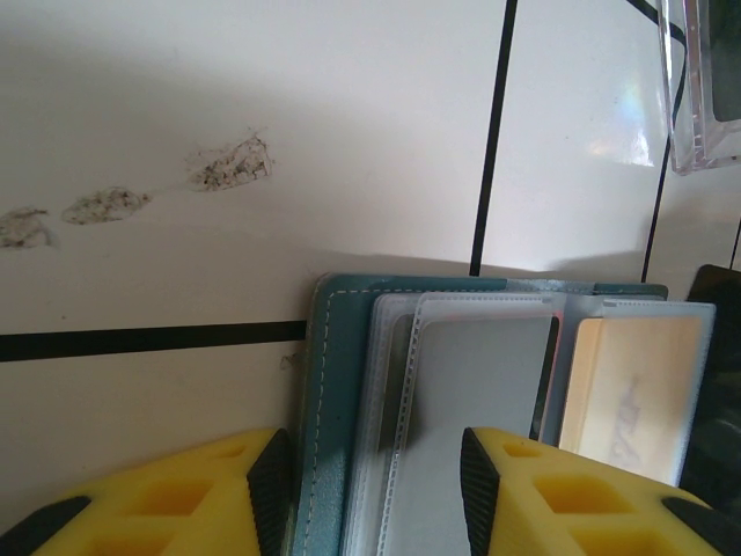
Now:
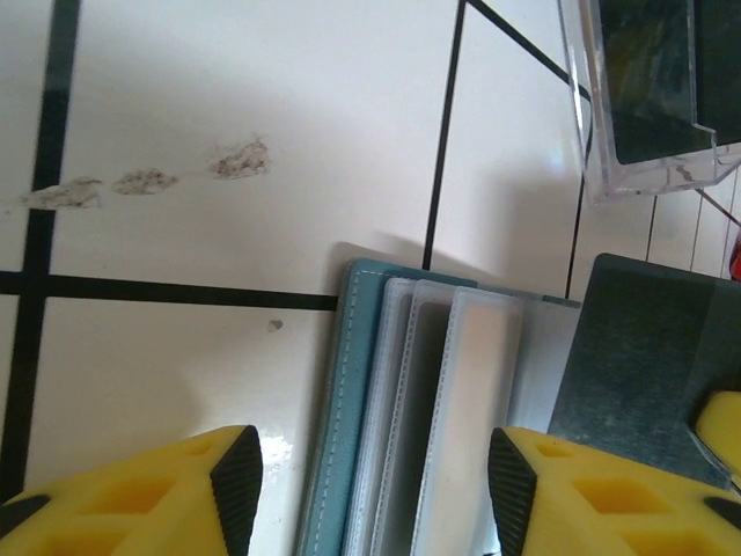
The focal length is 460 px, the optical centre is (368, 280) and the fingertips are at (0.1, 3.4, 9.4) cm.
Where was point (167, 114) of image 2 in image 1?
[128, 111]
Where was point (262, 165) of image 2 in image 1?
[262, 167]
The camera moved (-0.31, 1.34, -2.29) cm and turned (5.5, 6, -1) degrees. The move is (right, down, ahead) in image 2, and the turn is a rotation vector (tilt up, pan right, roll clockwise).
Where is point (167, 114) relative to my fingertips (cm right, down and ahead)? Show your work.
Match in image 1: (128, 111)
Lens distortion: small
Corrected for the turn = (128, 111) rotated by (-5.5, -6, 1) degrees = (75, 146)
Disparity in x = 75 - 167 = -92 px
Pixels from centre = 75 - 368 = -293 px
Depth = (focal length * move right - pixels from centre * move ahead) / disparity = (460 * (-0.31) - (-293) * (-2.29)) / (-92) = (-142.6 - 670.97) / (-92) = -813.57 / (-92) = 8.8 cm
Right of the camera = (x - centre x) * depth / focal length = (167 - 368) * 8.8 / 460 = -3.8 cm
Down from the camera = (y - centre y) * depth / focal length = (114 - 280) * 8.8 / 460 = -3.2 cm
Offset = (right, down, depth) - fingertips = (-3.8, -3.2, 8.8) - (0.1, 3.4, 9.4) = (-3.9, -6.6, -0.6) cm
Would closing now pinch that exact spot? no
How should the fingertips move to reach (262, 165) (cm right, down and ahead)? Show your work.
Match in image 1: (262, 167)
Lens distortion: small
Corrected for the turn = (262, 167) rotated by (-5.5, -6, 1) degrees = (214, 208)
Disparity in x = 214 - 262 = -48 px
Pixels from centre = 214 - 368 = -154 px
Depth = (focal length * move right - pixels from centre * move ahead) / disparity = (460 * (-0.31) - (-154) * (-2.29)) / (-48) = (-142.6 - 352.66) / (-48) = -495.26 / (-48) = 10.3 cm
Right of the camera = (x - centre x) * depth / focal length = (262 - 368) * 10.3 / 460 = -2.4 cm
Down from the camera = (y - centre y) * depth / focal length = (165 - 280) * 10.3 / 460 = -2.6 cm
Offset = (right, down, depth) - fingertips = (-2.4, -2.6, 10.3) - (0.1, 3.4, 9.4) = (-2.5, -6.0, 0.9) cm
Would closing now pinch that exact spot? no
